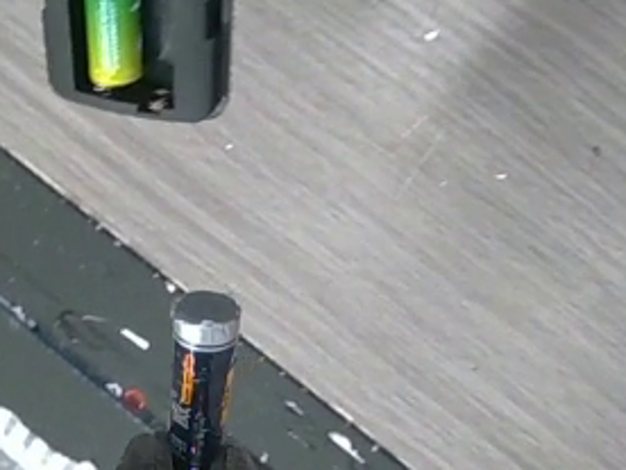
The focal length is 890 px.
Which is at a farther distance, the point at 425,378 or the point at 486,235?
the point at 425,378

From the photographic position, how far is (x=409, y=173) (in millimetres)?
305

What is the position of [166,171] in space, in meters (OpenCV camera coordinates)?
(-0.054, -0.023, 0.328)

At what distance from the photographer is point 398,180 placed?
30.6cm

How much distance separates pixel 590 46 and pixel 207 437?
0.641 ft

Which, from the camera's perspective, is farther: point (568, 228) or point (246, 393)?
point (246, 393)

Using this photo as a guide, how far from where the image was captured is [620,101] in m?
0.281

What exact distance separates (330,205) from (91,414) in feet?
0.467

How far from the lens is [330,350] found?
33.2 centimetres

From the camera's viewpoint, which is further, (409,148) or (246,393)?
(246,393)

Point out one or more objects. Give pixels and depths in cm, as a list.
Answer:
- dark battery (202, 382): 12.6 cm

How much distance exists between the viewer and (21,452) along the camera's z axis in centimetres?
38.7

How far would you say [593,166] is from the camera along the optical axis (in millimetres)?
289

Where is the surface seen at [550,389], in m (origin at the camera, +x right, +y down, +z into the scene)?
(0.081, 0.054, 0.314)

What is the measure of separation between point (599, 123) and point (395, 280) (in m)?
0.082

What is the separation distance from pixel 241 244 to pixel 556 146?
0.368 ft

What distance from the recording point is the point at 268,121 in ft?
1.022

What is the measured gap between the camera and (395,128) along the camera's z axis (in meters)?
0.301
